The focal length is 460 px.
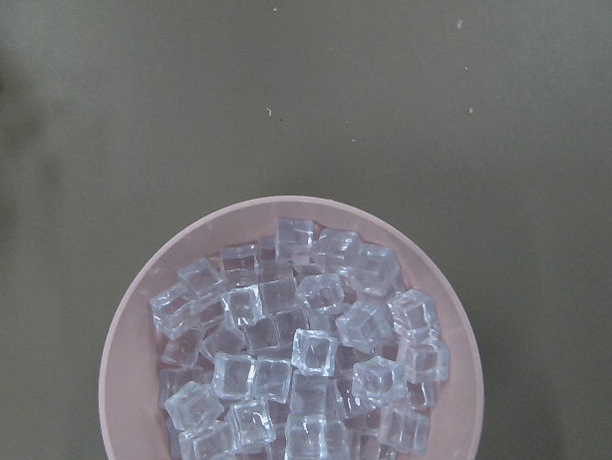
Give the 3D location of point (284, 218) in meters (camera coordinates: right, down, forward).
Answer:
(-0.013, -0.007, 0.270)

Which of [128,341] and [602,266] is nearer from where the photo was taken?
[128,341]

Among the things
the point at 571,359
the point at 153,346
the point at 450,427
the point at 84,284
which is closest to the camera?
the point at 450,427

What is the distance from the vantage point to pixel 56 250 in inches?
13.89

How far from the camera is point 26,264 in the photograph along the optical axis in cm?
35.2

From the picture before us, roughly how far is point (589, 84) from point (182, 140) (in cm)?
31.5

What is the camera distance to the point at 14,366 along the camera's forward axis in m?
0.34

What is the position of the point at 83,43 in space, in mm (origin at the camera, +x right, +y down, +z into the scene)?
(-182, -152, 378)

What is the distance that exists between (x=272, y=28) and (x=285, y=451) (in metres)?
0.31

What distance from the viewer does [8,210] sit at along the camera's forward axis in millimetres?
359

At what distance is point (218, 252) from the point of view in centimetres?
28.4

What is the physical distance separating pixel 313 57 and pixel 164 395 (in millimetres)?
268

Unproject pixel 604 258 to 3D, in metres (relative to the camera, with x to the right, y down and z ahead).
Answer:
(0.216, 0.021, 0.335)

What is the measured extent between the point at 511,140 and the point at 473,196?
52mm

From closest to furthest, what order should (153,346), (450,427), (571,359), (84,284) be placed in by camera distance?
(450,427), (153,346), (571,359), (84,284)

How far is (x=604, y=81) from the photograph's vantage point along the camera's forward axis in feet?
1.16

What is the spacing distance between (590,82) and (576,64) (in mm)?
17

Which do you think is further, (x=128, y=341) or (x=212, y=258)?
(x=212, y=258)

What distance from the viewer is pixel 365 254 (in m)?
0.27

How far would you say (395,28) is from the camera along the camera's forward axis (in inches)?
14.50

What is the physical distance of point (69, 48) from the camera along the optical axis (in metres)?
0.38

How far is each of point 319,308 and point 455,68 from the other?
21.8 cm

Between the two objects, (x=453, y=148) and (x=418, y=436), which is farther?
(x=453, y=148)
